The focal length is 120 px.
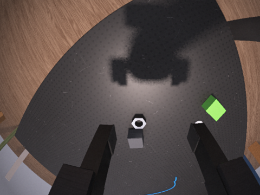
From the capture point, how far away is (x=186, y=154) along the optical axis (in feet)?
0.91

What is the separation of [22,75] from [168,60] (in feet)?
5.45

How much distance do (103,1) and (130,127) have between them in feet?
3.13

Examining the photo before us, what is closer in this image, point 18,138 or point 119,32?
point 119,32

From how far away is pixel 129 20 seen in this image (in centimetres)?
16.6

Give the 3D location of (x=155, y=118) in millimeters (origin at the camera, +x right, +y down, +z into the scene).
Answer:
(53, 43, 236)

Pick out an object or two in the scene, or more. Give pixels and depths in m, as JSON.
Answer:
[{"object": "block", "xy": [135, 138], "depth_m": 0.224}, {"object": "nut", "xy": [138, 124], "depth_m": 0.238}]

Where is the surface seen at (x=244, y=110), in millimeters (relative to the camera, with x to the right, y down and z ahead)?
(309, 37, 206)

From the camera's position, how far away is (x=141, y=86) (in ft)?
0.69

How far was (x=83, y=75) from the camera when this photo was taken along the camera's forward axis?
0.698 feet

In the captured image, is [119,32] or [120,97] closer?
[119,32]

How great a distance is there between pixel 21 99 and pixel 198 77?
1943 millimetres

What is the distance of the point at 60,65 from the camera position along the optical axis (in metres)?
0.21

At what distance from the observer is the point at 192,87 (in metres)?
0.20

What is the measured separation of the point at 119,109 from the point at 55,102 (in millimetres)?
163

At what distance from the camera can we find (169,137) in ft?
0.83

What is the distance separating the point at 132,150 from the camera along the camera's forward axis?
28.2 centimetres

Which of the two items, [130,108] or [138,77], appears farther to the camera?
[130,108]
